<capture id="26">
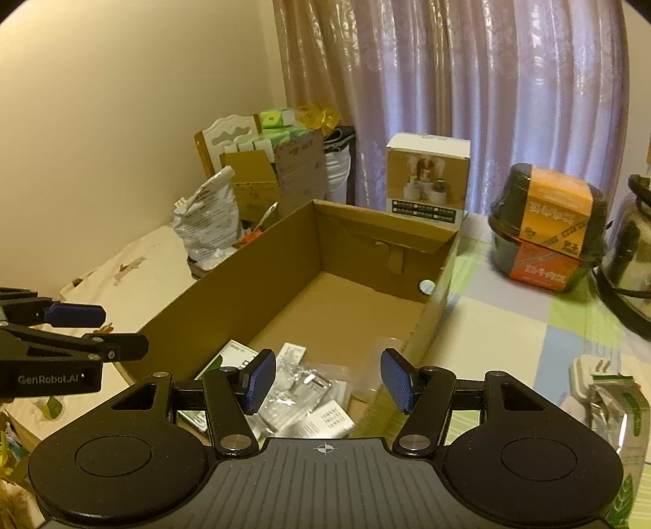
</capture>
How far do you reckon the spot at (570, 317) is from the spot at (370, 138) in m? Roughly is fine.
1.38
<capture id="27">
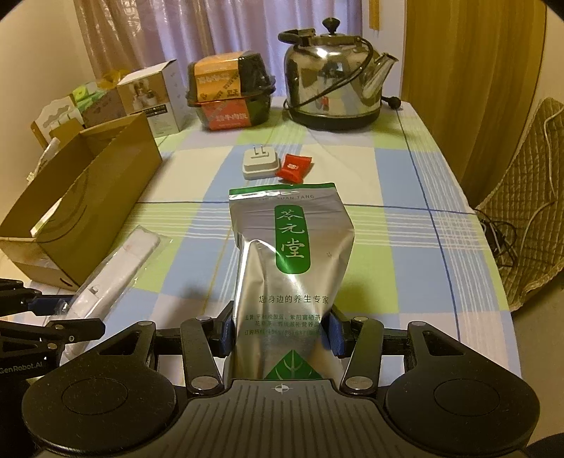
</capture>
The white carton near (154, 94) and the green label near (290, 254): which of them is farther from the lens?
white carton
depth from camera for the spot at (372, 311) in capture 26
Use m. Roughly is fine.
0.42
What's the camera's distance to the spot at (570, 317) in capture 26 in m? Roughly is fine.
0.35
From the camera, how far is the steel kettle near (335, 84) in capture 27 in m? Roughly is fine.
0.43
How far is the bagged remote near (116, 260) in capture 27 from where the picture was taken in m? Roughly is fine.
0.21
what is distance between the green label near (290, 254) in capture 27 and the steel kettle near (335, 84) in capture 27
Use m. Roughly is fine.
0.45
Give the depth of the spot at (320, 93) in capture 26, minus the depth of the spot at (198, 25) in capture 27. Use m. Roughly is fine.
0.46
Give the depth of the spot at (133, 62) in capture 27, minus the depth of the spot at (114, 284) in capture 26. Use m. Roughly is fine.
0.19
